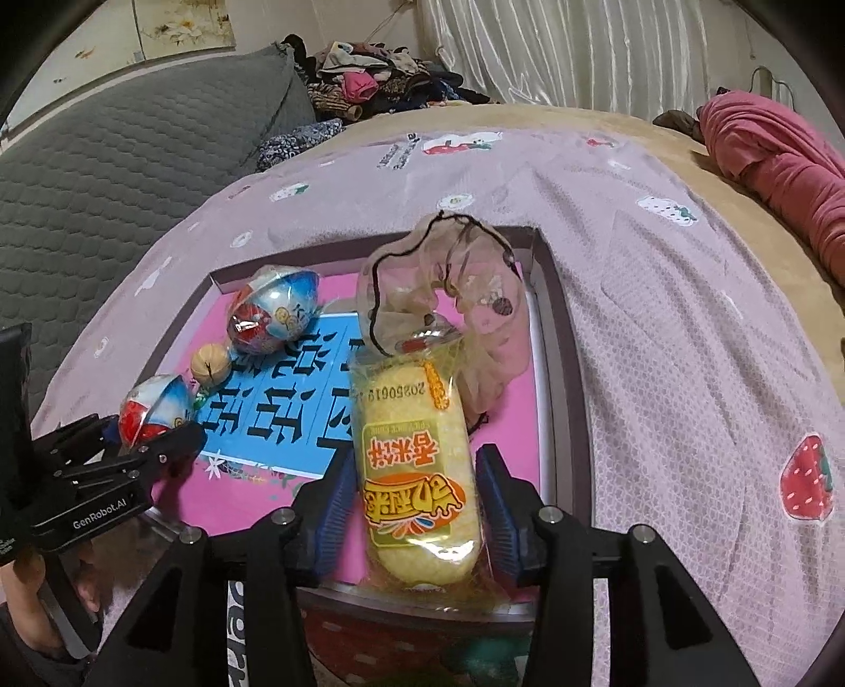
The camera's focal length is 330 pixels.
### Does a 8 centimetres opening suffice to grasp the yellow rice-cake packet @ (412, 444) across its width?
yes

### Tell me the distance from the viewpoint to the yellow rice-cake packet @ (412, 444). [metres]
roughly 0.107 metres

